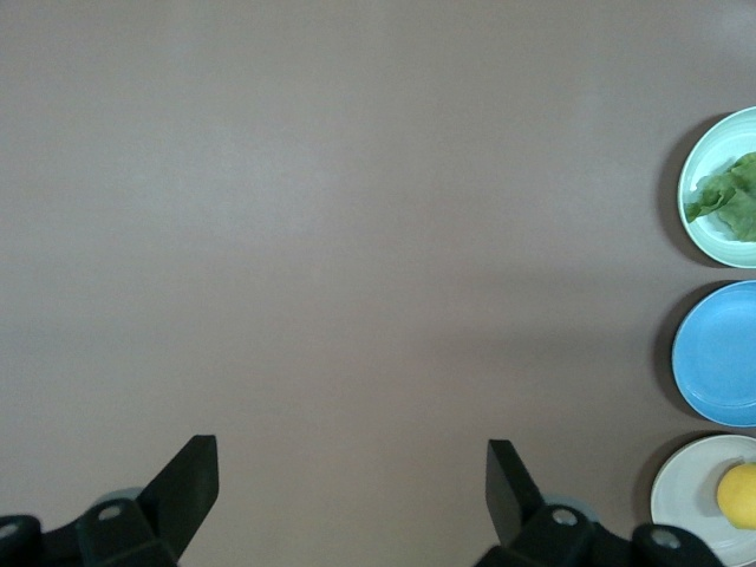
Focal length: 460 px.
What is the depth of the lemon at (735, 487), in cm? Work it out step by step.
True size: about 7.5 cm
Endpoints: (735, 466), (735, 526)
Apparent size = 526 - 466 = 60 px
Distance = focal length * true size / apparent size = 460 * 7.5 / 60 = 57.5 cm
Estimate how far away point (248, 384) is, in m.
0.63
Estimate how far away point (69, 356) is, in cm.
62.5
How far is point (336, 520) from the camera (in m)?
0.65
